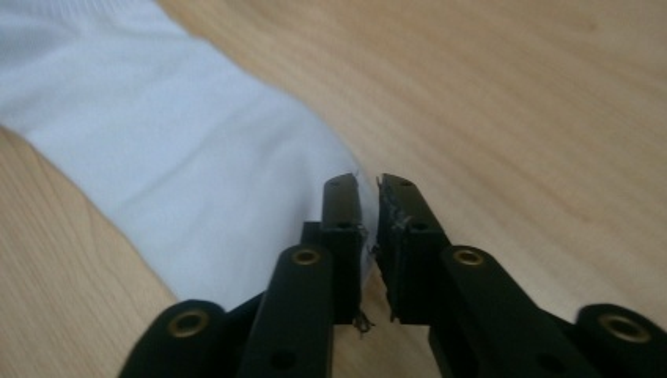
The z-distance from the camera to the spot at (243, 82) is 151 mm.
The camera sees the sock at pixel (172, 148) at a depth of 138 mm.
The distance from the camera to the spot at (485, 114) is 149 mm.
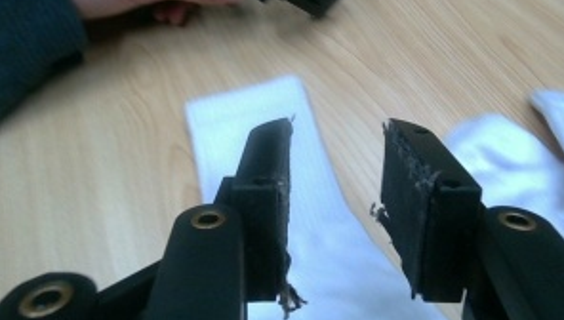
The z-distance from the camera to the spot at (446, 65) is 260 mm.
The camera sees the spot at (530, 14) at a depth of 278 mm.
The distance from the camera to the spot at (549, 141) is 225 mm.
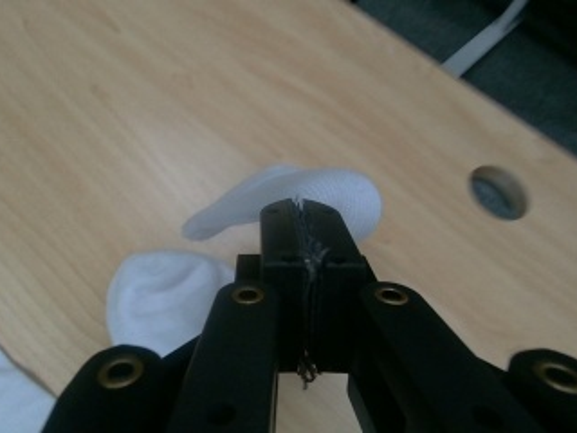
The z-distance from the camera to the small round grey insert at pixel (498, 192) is 329 mm.
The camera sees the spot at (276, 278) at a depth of 81 mm.
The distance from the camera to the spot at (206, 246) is 249 mm.
